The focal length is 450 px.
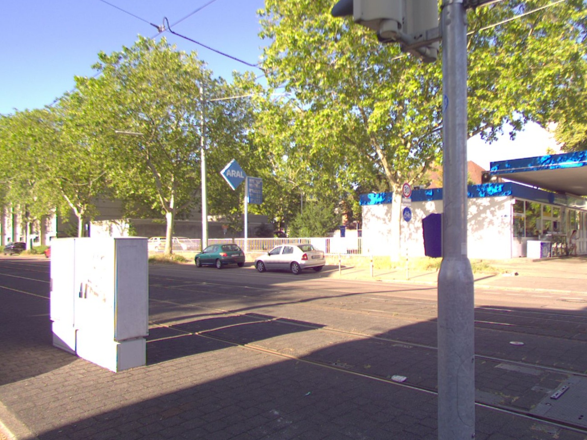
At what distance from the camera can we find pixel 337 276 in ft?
65.8

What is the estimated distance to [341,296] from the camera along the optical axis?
11.0m

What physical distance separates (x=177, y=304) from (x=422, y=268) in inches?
487

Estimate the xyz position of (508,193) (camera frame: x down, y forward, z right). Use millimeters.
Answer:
(-1319, 21786, 10898)

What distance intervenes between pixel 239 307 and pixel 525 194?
19.6 metres

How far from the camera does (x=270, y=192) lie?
5659cm

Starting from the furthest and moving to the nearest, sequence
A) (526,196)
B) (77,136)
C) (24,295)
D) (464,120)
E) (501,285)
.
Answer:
1. (77,136)
2. (526,196)
3. (501,285)
4. (24,295)
5. (464,120)

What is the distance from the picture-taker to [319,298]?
1051 centimetres

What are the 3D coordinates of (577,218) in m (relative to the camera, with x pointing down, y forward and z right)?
(-0.14, 30.74, 20.66)

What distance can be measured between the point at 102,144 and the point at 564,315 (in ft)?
92.1

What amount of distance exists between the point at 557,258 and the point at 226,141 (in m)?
23.9

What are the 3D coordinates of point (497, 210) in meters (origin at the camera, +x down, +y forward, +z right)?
(-0.50, 22.30, 10.54)

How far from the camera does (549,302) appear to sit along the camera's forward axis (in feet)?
31.4

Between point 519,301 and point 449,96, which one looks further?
point 519,301

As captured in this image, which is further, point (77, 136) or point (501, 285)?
point (77, 136)

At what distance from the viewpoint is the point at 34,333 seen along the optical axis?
715 centimetres

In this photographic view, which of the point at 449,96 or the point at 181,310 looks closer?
the point at 449,96

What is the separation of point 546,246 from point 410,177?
27.0 feet

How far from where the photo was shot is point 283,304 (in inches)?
377

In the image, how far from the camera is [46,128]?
4506 cm

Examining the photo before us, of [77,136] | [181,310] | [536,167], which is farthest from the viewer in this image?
[77,136]

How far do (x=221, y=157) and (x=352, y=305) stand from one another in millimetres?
24887

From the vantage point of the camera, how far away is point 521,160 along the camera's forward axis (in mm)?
21256
